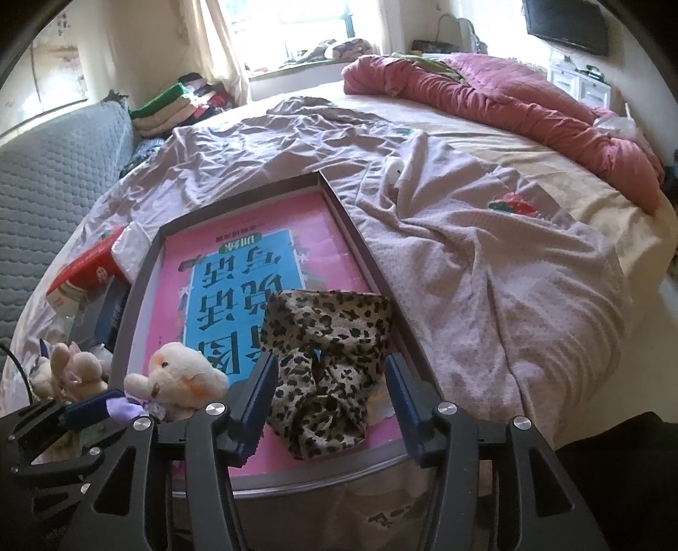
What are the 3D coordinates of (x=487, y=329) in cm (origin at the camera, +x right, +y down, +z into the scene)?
(10.6, 2.8, 15.8)

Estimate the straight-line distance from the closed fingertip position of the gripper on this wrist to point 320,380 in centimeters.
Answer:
1.6

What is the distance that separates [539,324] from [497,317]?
4.1 cm

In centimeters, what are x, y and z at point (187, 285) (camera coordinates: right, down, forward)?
(-15.1, -0.5, 24.0)

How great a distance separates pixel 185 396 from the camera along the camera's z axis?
0.132 m

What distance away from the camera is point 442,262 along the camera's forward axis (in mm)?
195

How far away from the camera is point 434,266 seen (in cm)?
19.4

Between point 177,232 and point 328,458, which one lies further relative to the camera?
point 177,232

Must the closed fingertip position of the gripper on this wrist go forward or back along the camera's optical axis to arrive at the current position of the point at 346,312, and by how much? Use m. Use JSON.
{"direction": "forward", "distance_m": 0.028}

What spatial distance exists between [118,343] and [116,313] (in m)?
0.035

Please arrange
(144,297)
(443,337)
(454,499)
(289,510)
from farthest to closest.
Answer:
(144,297) → (443,337) → (289,510) → (454,499)

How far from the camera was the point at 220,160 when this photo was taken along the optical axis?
517mm

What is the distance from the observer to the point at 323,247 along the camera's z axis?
24.2cm

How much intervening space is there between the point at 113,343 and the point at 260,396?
7.30 inches

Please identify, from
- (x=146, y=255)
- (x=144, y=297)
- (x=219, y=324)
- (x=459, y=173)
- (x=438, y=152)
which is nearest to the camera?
(x=219, y=324)

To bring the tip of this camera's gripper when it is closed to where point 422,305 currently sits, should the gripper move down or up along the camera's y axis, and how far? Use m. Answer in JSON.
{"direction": "up", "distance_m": 0.026}

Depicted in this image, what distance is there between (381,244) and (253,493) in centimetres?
19.2

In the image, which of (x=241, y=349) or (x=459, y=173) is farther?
(x=459, y=173)

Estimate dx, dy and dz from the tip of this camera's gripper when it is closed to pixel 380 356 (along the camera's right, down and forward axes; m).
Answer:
(0.026, 0.002, 0.019)

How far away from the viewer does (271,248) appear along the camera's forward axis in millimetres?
254

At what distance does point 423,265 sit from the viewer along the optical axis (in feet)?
0.639

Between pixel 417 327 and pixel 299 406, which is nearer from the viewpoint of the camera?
pixel 299 406

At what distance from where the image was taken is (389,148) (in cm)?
38.2

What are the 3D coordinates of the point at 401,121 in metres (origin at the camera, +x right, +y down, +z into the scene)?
(0.167, -0.423, 0.541)

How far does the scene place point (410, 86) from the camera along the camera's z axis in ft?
2.220

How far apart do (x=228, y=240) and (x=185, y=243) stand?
0.066 m

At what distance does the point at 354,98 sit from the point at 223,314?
3.312 ft
